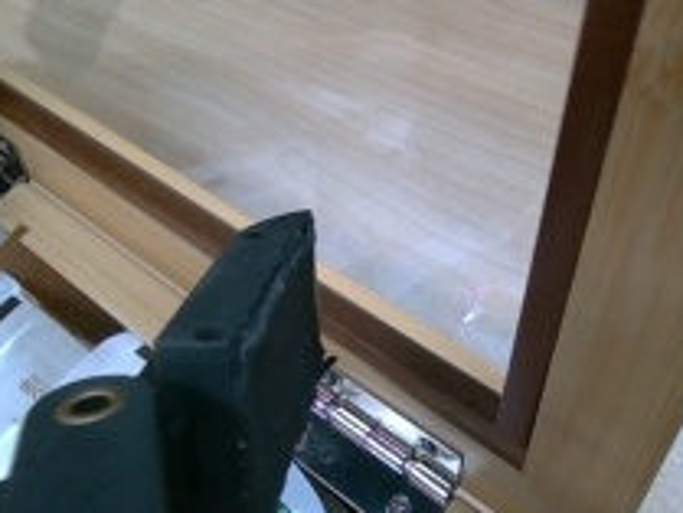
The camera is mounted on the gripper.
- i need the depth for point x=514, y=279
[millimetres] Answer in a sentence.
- From the viewpoint of this photo, point x=514, y=279 is 225 mm away.
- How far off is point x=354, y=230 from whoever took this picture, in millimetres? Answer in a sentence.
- The camera is separated from point x=354, y=230 by 250 mm.
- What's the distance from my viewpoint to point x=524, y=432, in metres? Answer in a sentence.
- The depth of point x=524, y=432 is 0.106 m.
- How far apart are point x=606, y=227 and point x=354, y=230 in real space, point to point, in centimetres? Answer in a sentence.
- Point x=606, y=227 and point x=354, y=230 are 17.8 cm apart.
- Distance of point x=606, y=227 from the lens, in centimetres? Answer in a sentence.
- From the lens, point x=606, y=227 is about 7.4 cm away.
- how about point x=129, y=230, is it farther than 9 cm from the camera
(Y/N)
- Y.
